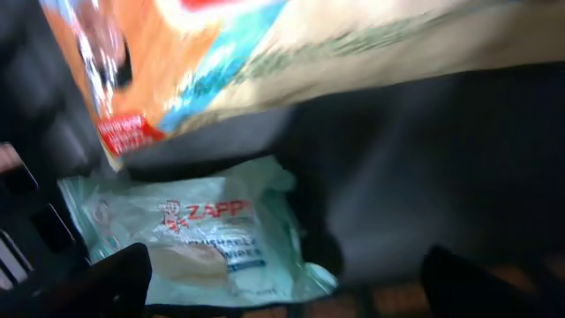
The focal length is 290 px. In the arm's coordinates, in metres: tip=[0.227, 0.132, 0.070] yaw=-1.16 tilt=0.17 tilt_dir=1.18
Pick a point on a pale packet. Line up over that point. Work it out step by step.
Pale packet: at (204, 233)
Spot straight below the gripper: (296, 189)
Gap right in the picture ≈ -0.038 m
Gap up in the picture ≈ -0.011 m
Picture right, in the arm's axes = (cos(yaw), sin(yaw)) = (cos(-1.16), sin(-1.16)) = (0.399, -0.917)
Picture up, in the arm's axes = (-sin(yaw), cos(yaw)) = (0.917, 0.399)
Move = gap right * picture right + gap up * picture up = -0.038 * (0.399, -0.917) + (-0.011) * (0.917, 0.399) = (-0.025, 0.030) m
New position = tip + move = (0.227, 0.132) + (-0.025, 0.030) = (0.202, 0.162) m
Length of the move = sqrt((-0.025)^2 + 0.030^2) = 0.039 m
Lined up already (within 0.02 m)? 0.039 >= 0.02, so no
